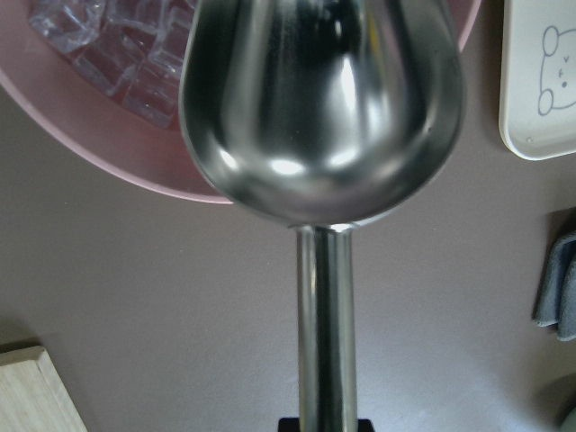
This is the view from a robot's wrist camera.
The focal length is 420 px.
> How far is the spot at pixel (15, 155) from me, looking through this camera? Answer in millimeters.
about 246 millimeters
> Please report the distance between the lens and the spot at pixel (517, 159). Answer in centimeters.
about 31.2 centimeters
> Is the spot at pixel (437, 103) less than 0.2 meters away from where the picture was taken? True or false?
true
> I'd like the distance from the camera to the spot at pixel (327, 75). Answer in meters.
about 0.096 meters
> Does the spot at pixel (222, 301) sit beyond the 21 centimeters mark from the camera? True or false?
true
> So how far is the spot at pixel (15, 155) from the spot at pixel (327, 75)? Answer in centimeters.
about 22.7 centimeters
